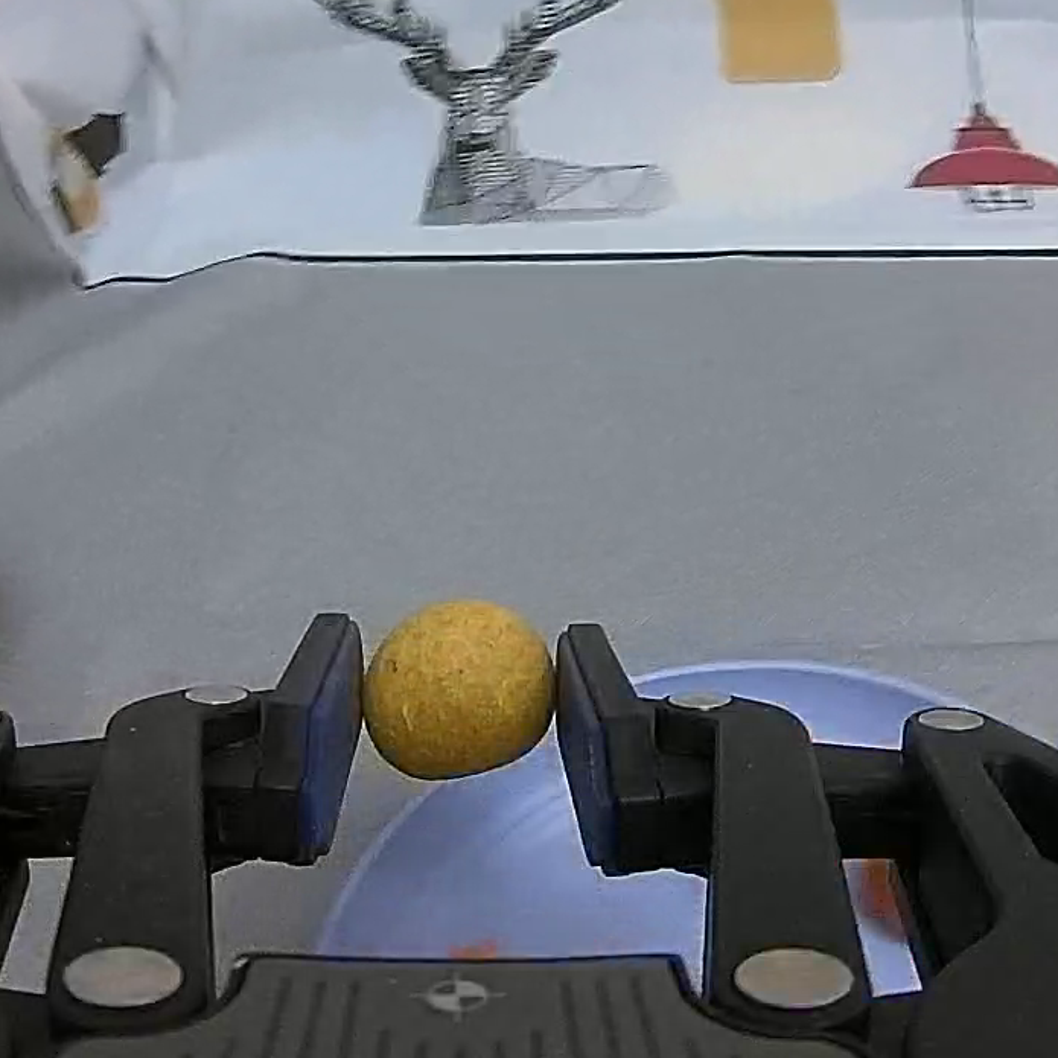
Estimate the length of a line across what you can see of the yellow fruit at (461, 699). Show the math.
Physical span ≈ 2.2 cm
Endpoints: (442, 603), (476, 774)
Span in pixels = sqrt((476 - 442)^2 + (774 - 603)^2) = 174 px
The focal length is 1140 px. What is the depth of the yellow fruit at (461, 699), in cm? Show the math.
Depth = focal length * physical span / span in pixels = 1140 * 2.2 / 174 = 14.4 cm
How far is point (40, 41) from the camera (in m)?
0.53
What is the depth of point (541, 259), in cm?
50.0
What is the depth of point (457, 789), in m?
0.27
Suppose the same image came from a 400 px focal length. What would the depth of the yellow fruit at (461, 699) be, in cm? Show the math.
Depth = focal length * physical span / span in pixels = 400 * 2.2 / 174 = 5.1 cm
